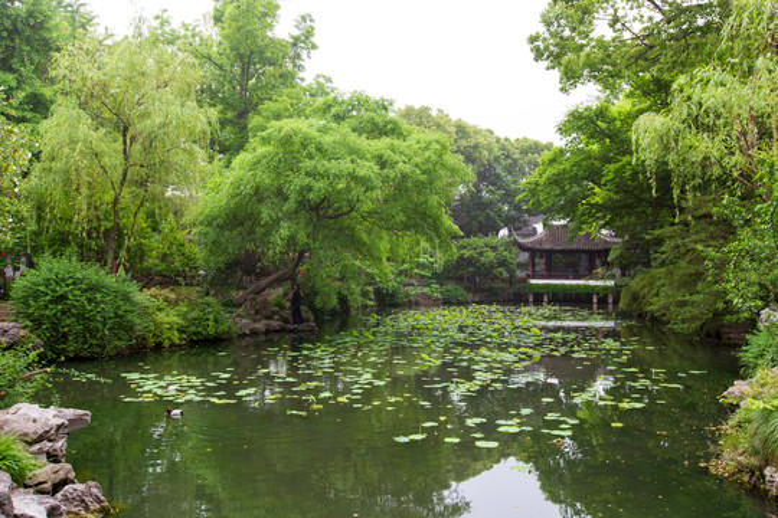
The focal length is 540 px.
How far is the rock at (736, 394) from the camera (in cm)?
568.4
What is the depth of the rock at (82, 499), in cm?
349.4
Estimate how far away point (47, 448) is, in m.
3.938
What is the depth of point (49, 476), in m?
3.543
